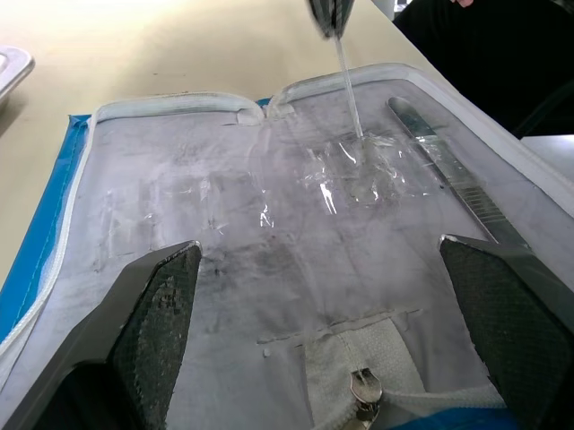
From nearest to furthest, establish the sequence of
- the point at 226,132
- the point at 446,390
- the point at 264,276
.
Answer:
the point at 446,390 < the point at 264,276 < the point at 226,132

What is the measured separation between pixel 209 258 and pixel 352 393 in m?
0.056

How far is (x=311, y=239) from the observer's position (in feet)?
0.361

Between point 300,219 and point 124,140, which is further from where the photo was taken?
point 124,140

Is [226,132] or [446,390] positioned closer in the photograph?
[446,390]

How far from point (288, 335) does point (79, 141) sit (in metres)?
0.146

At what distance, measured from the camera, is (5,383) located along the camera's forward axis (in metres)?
0.084

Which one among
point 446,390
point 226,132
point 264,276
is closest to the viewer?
point 446,390

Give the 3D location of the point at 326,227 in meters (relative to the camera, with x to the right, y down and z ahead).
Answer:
(0.012, 0.004, 0.113)

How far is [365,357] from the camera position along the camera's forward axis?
0.084 m

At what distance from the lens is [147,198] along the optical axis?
131 mm

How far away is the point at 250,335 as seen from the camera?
92 millimetres

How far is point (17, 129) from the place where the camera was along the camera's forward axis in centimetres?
19.5

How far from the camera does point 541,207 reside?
11.1cm

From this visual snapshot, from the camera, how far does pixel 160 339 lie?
7.1 centimetres

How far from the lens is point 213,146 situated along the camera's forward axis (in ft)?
0.496

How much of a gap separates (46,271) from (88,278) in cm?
1.9

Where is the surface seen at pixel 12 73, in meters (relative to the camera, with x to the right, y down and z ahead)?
(-0.168, -0.086, 0.211)

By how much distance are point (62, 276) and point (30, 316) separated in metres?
0.015

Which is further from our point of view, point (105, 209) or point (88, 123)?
point (88, 123)

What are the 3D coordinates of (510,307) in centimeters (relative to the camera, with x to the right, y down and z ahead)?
(4.4, 1.8, 6.9)

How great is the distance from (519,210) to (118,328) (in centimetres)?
11.7

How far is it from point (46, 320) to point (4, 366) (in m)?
0.013
